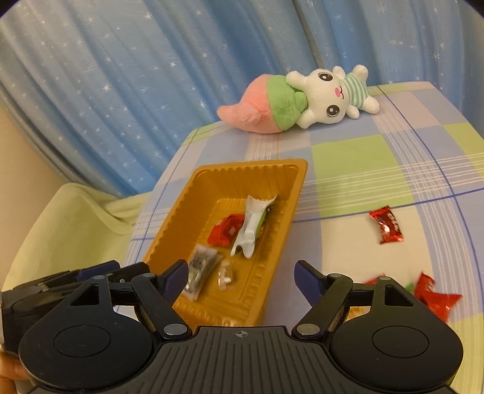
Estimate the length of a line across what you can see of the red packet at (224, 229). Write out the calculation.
Actual size ≈ 5.9 cm
Opposite edges: (216, 246), (234, 213)
Apparent size = √((234 − 216)² + (246 − 213)²) = 38 px
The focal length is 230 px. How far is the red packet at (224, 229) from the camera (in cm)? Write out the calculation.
Distance from the camera = focal length × actual size ÷ apparent size = 230 × 5.9 ÷ 38 = 35.7 cm
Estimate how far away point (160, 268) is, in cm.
33.8
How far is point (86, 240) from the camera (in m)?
1.05
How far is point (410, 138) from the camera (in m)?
0.32
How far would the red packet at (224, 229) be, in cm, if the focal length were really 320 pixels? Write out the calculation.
Distance from the camera = focal length × actual size ÷ apparent size = 320 × 5.9 ÷ 38 = 49.7 cm
